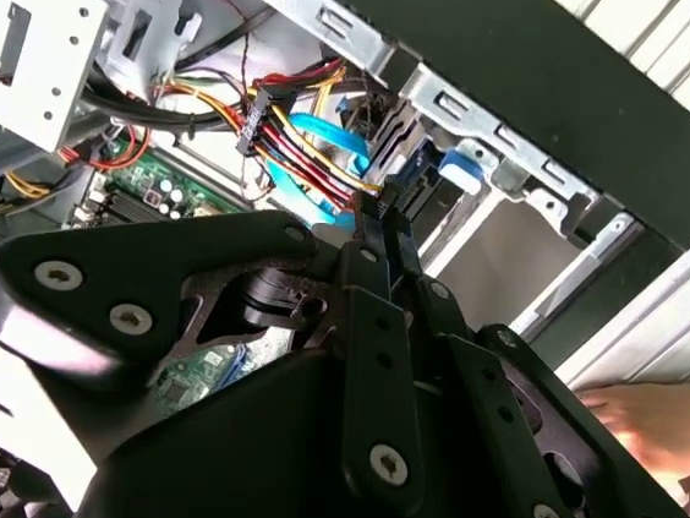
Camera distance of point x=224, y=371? The distance from the camera to point x=224, y=371 is 0.413 m.
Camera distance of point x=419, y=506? The distance from the camera to point x=419, y=506 is 0.061 m.
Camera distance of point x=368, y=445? The distance from the camera to point x=368, y=445 is 0.066 m.
